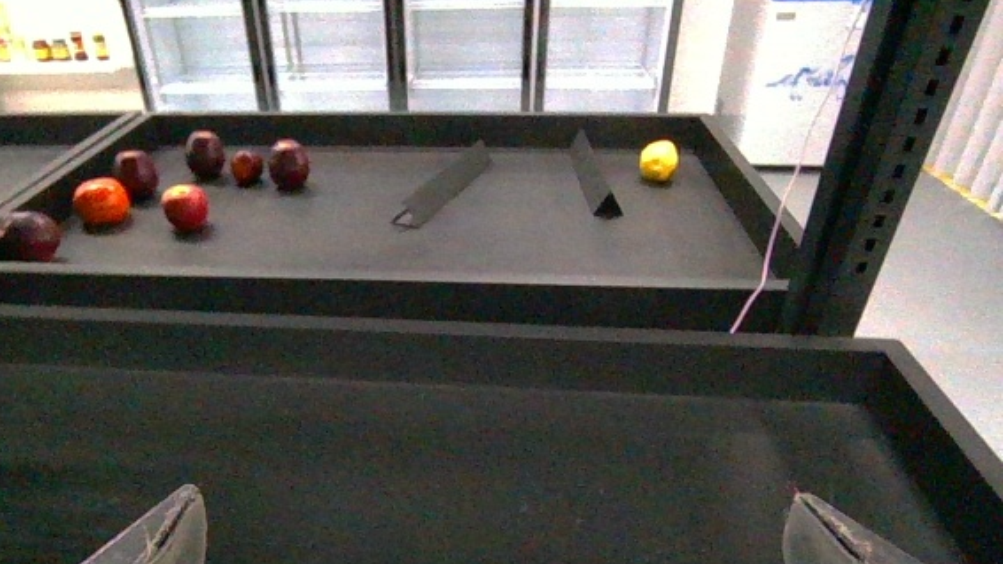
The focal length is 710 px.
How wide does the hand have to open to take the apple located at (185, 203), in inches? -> 2.6 inches
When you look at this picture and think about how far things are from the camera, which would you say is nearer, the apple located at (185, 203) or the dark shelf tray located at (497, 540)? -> The dark shelf tray
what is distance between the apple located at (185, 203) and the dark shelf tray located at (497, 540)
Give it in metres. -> 0.750 metres
